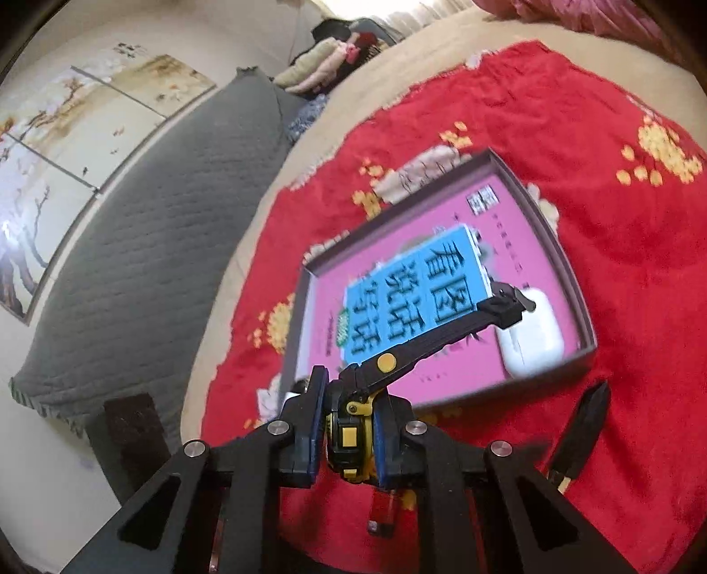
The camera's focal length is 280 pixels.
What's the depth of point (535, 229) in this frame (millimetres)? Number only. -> 192
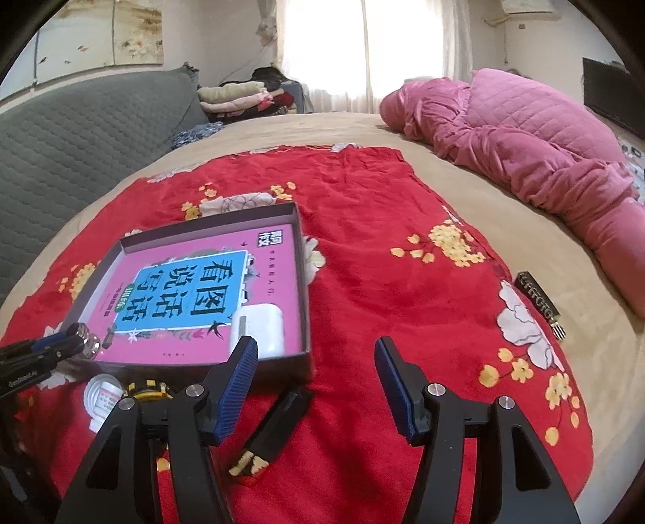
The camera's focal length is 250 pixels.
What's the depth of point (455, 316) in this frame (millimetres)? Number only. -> 207
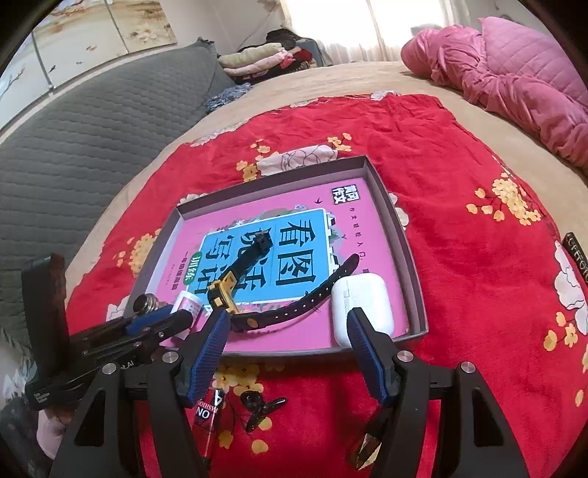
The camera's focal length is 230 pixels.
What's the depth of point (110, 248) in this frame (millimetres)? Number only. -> 375
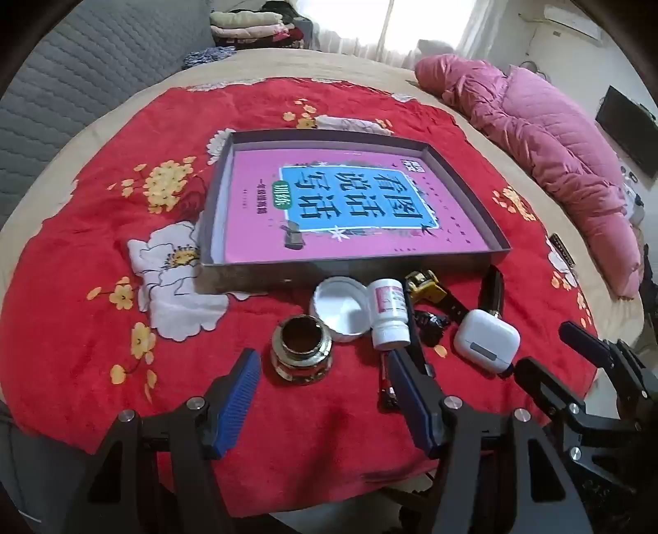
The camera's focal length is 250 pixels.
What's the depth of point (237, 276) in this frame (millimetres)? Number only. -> 173
